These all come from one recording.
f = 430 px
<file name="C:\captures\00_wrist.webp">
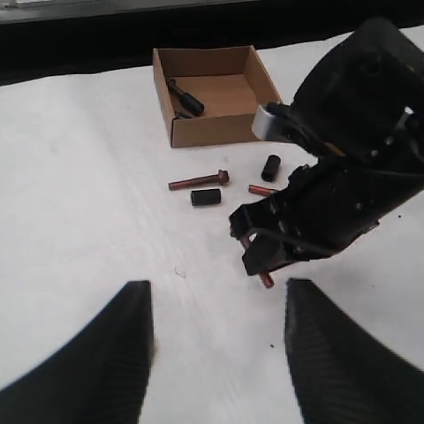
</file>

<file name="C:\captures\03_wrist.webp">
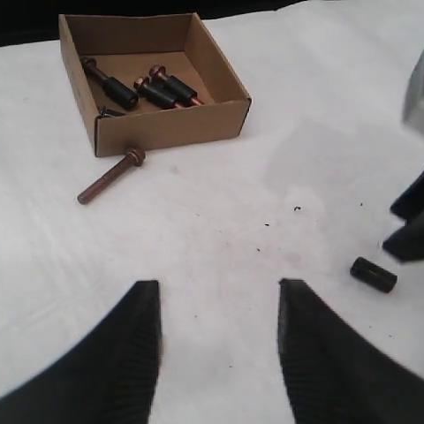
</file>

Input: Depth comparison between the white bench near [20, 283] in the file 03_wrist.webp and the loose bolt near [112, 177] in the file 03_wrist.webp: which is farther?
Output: loose bolt
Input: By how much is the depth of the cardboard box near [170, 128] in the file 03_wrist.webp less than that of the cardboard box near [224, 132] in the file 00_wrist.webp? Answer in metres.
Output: 0.161
